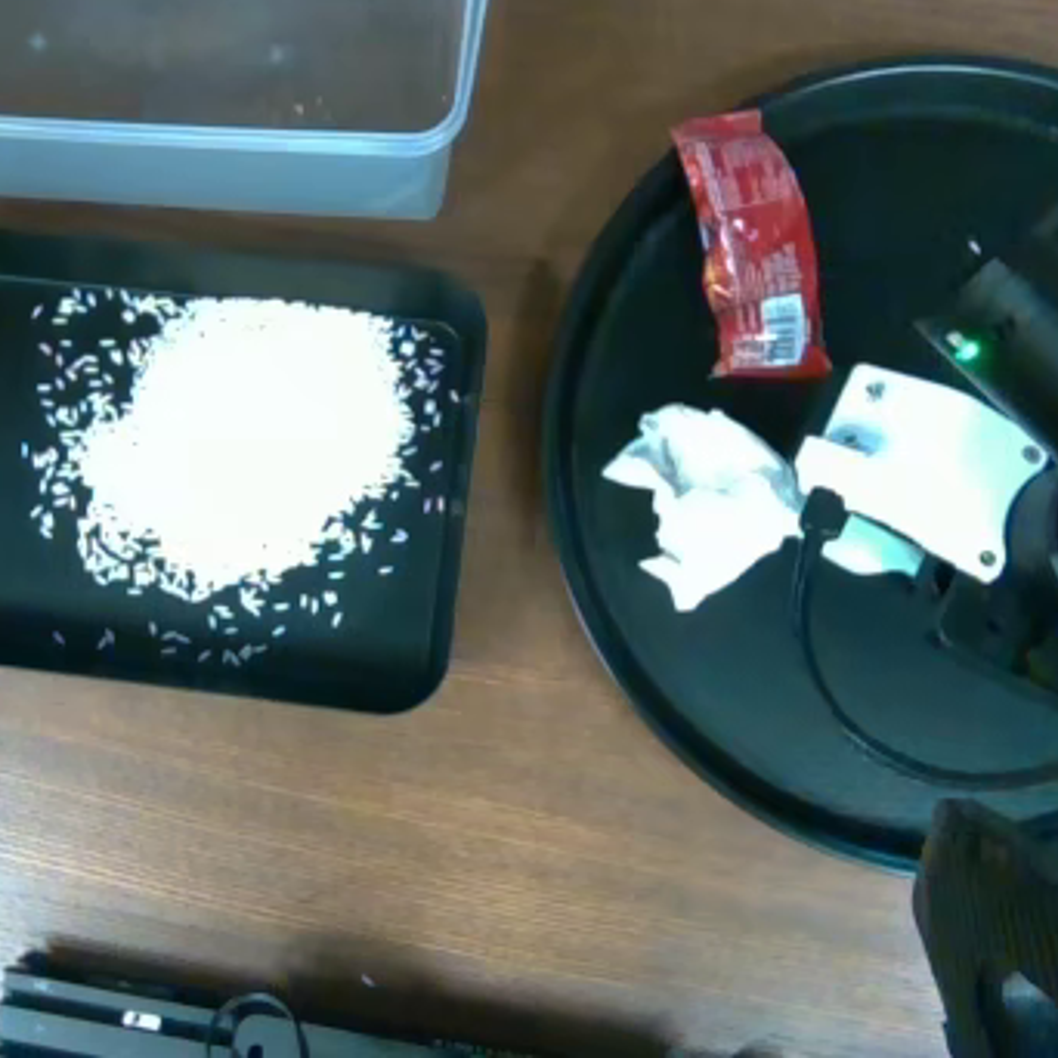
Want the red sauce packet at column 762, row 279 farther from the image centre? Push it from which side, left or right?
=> Left
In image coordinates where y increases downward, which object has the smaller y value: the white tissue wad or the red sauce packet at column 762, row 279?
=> The red sauce packet
